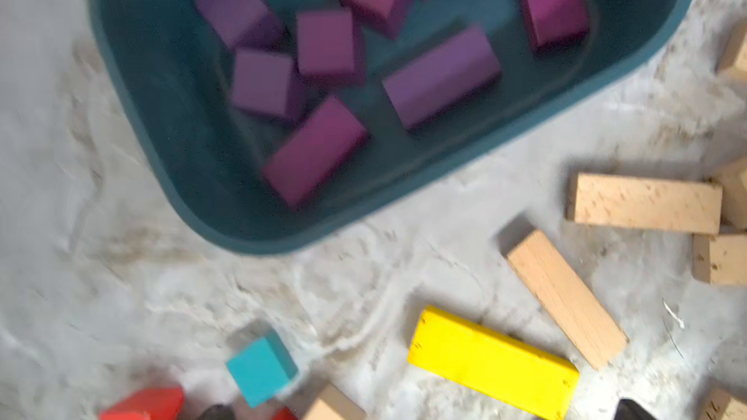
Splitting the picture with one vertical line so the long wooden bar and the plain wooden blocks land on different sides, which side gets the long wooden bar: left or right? Left.
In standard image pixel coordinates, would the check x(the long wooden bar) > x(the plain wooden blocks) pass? No.
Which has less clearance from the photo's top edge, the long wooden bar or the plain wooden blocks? The plain wooden blocks.
